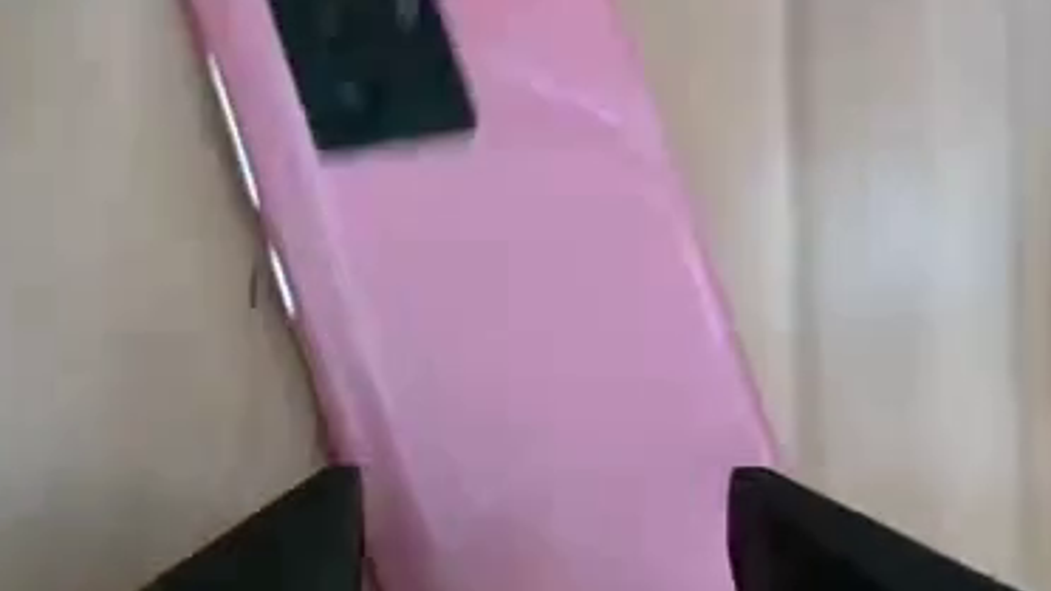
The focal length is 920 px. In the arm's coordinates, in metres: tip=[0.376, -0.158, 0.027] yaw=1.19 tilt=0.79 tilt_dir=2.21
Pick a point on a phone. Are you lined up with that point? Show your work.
Phone: at (541, 411)
Going straight down, the gripper lands at: (500, 523)
Gap right in the picture ~ 0.005 m
Gap up in the picture ~ 0.016 m
Picture right, in the arm's axes = (cos(yaw), sin(yaw)) = (cos(1.19), sin(1.19)) = (0.372, 0.928)
Picture up, in the arm's axes = (-sin(yaw), cos(yaw)) = (-0.928, 0.372)
Move = gap right * picture right + gap up * picture up = 0.005 * (0.372, 0.928) + 0.016 * (-0.928, 0.372) = (-0.013, 0.011) m
Target = tip + move = (0.376, -0.158) + (-0.013, 0.011) = (0.363, -0.147) m
Length of the move = sqrt((-0.013)**2 + 0.011**2) = 0.017 m
Lined up (within 0.02 m)? 0.017 < 0.02, so yes
